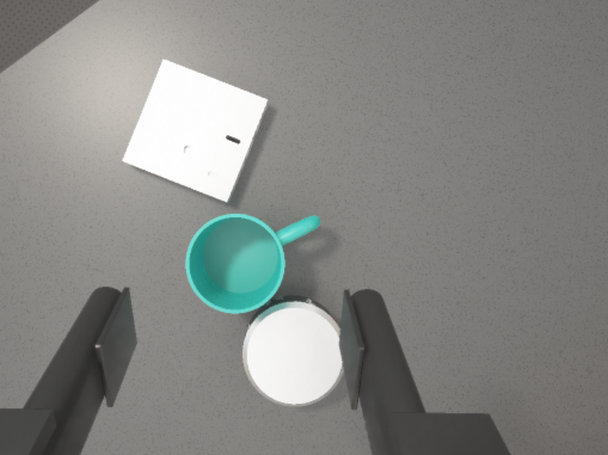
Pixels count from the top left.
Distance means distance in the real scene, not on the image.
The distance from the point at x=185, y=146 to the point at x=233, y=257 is 10.5 cm.
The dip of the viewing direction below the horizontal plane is 85°.
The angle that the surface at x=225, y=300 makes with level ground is 88°.
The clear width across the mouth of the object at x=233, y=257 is 7.0 cm.
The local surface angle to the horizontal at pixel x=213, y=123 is 0°.
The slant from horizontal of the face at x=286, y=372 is 0°.
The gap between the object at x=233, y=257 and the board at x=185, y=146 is 1.1 cm.
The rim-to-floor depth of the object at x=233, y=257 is 5.4 cm.
